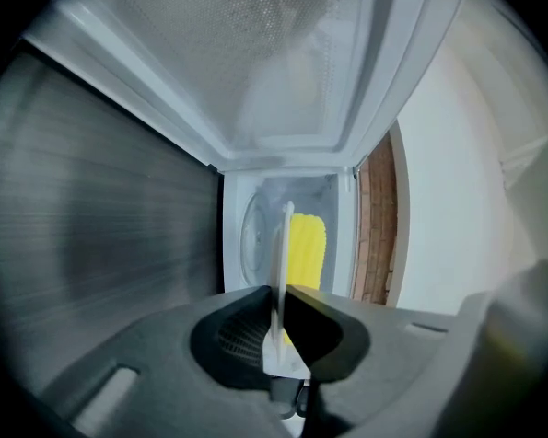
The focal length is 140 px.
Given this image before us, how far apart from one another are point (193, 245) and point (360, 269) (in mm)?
760

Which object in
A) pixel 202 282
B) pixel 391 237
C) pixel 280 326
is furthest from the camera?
pixel 391 237

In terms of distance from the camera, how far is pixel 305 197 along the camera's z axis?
46.4cm

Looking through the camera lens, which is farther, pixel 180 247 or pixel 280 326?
pixel 180 247

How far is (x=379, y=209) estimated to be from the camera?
61.3 cm

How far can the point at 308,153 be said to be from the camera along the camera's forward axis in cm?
17.7

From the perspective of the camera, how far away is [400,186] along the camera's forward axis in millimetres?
534

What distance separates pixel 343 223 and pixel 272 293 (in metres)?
0.16

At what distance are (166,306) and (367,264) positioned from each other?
31.97 inches

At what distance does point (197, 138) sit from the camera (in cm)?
14.4

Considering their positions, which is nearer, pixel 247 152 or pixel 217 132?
pixel 217 132

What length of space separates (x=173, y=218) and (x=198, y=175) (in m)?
0.08

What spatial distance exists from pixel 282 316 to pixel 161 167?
0.20 m

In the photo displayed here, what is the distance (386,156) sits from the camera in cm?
59.9

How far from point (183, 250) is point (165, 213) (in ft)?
0.20

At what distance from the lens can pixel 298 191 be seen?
445 mm

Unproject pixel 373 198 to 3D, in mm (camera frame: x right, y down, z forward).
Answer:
(511, -109, 621)

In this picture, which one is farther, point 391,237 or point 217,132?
point 391,237

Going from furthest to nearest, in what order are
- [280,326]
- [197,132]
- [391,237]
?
[391,237]
[197,132]
[280,326]

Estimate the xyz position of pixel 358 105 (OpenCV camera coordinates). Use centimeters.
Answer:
(7.1, -9.7, 8.7)

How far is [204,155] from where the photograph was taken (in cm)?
18.1

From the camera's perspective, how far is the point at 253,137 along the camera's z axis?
158 millimetres

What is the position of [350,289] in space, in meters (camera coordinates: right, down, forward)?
(0.130, 0.121, 0.204)
